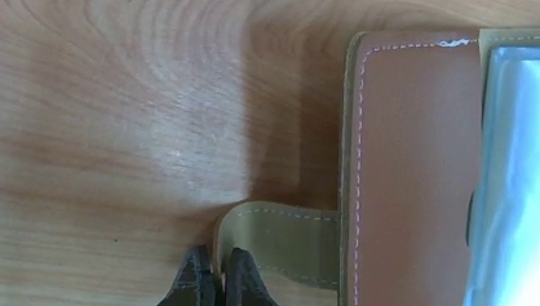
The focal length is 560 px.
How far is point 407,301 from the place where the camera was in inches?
5.98

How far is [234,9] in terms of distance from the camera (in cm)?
14.0

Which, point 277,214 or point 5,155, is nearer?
point 5,155

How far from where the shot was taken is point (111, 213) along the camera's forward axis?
0.137 m

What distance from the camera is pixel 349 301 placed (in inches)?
5.59

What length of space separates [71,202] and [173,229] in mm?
27

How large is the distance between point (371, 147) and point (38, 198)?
82mm

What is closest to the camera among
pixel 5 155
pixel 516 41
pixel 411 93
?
pixel 5 155

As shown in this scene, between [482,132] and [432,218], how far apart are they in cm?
3.1

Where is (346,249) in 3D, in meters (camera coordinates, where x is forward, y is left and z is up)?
(0.142, -0.019, -0.025)

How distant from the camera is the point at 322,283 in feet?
0.528

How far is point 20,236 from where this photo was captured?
129 millimetres

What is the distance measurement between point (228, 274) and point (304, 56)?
6.2 cm

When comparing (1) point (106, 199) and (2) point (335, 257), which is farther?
(2) point (335, 257)

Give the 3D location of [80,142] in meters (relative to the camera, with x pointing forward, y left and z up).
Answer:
(0.131, 0.045, 0.002)

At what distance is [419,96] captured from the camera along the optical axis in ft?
0.480

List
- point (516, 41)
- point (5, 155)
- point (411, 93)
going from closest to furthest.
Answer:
point (5, 155), point (411, 93), point (516, 41)

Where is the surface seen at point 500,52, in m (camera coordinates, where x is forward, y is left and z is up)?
(0.163, -0.064, 0.028)

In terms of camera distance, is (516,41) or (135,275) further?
(516,41)

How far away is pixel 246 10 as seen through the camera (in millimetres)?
141

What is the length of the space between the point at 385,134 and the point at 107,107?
0.068 meters

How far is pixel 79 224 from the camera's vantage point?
13.5 cm

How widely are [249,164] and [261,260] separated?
2.8 cm
